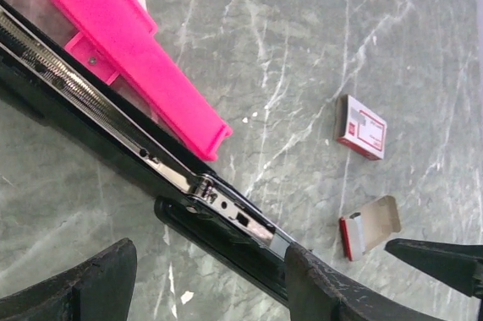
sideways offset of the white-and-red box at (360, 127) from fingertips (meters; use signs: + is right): +0.12
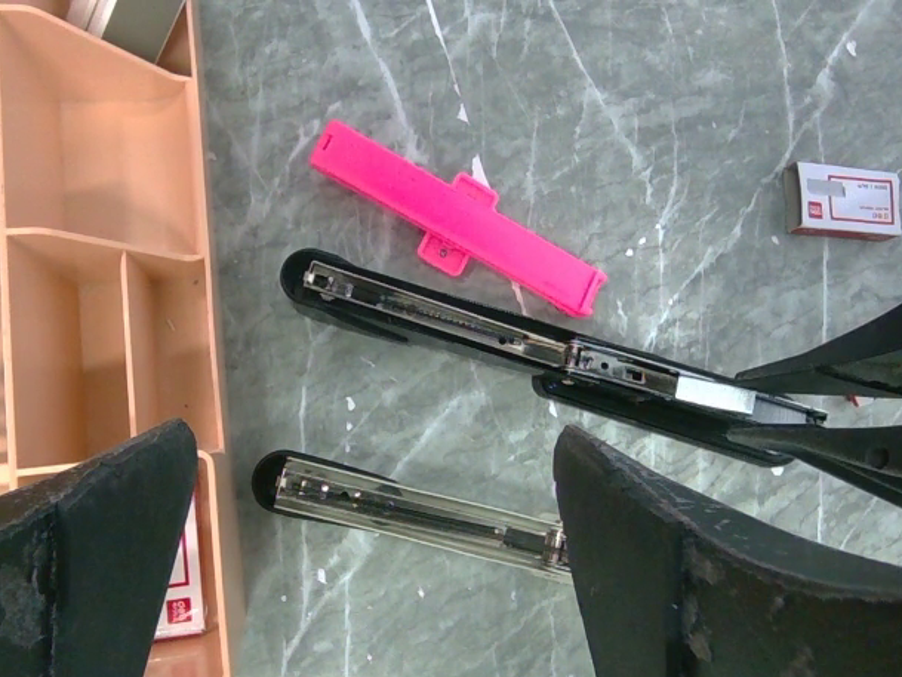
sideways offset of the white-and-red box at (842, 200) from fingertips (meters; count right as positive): +0.26
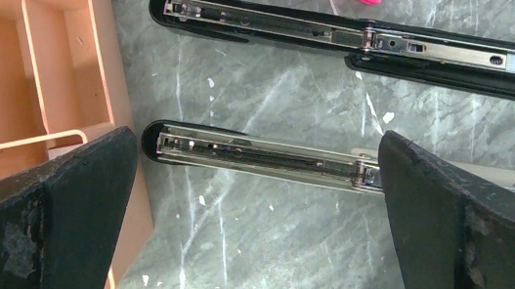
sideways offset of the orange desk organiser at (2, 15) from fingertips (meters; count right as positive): -0.16
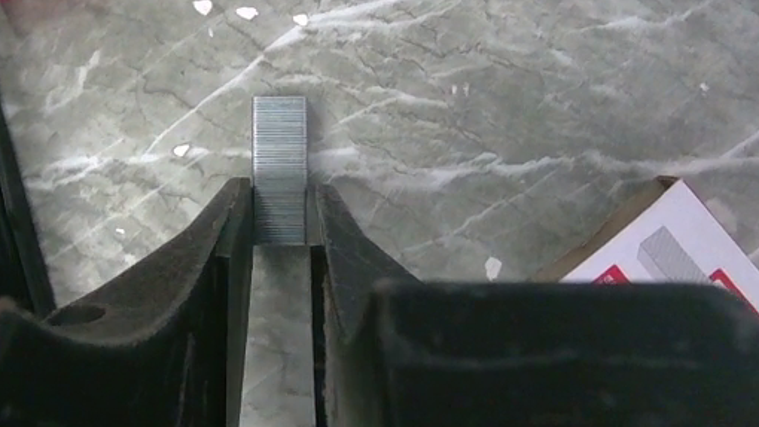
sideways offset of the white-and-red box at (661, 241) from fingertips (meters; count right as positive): +0.08
